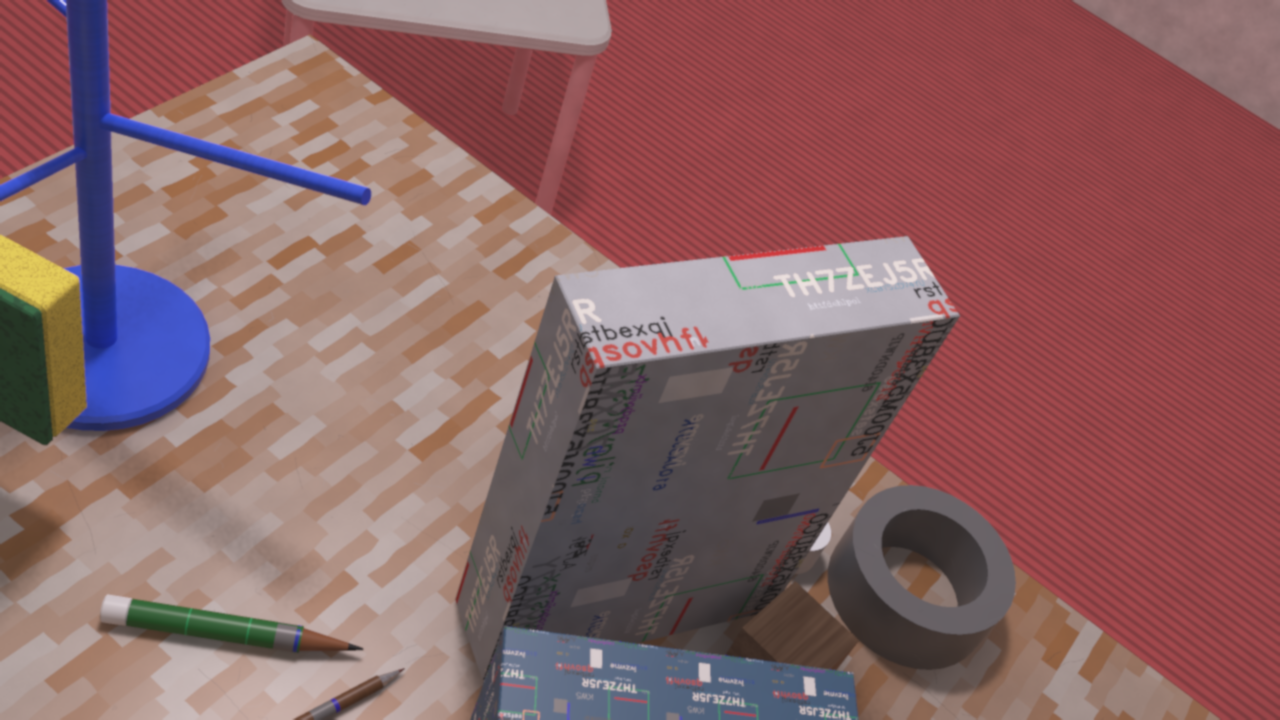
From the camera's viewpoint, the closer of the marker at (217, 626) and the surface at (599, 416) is the surface at (599, 416).
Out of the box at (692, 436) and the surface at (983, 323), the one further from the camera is the surface at (983, 323).
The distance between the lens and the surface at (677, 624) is eighty-eight centimetres.
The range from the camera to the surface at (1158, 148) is two hundred ninety-two centimetres.
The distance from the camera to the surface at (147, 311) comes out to ninety-three centimetres.
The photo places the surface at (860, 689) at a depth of ninety centimetres.
